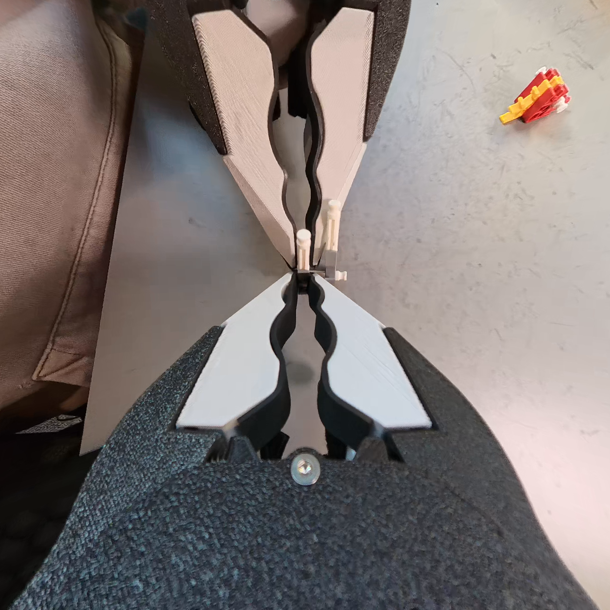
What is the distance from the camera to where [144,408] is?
0.222 feet

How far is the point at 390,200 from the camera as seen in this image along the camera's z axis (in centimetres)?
17.9

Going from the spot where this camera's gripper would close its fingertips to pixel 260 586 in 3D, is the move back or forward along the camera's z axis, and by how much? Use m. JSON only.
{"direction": "back", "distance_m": 0.114}

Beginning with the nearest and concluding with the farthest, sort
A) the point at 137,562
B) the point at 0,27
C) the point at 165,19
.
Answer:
the point at 137,562 < the point at 165,19 < the point at 0,27

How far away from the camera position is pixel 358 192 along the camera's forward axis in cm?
17.9

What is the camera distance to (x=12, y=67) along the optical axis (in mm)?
114

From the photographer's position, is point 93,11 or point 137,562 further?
point 93,11

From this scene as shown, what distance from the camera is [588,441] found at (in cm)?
16.4

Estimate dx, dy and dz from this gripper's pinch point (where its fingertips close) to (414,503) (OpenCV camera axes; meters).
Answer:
(0.020, 0.051, -0.106)

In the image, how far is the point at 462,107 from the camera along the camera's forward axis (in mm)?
191

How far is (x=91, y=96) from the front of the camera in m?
0.15

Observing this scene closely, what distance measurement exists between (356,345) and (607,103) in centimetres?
29.5

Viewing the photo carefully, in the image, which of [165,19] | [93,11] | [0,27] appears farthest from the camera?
[93,11]

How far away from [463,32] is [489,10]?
0.105 feet

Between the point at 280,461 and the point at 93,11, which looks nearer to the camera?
the point at 280,461

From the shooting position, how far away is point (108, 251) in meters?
0.17

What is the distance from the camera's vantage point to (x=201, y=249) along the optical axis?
16.9 centimetres

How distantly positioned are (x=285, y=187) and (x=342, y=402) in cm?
9.5

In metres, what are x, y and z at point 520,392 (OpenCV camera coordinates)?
(0.140, 0.057, 0.166)

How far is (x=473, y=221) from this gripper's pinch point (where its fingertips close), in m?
0.13

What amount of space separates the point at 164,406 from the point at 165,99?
21.4 cm

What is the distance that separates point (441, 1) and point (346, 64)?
201 mm

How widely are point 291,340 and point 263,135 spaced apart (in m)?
0.11

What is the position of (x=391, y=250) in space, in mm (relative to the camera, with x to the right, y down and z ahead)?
(59, -37, 175)

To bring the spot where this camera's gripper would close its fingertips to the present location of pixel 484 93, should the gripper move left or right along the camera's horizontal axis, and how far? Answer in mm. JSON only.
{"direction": "right", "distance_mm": 136}

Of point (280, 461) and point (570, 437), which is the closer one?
point (280, 461)

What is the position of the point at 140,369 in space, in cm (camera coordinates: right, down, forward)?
(-10.1, 4.0, 15.7)
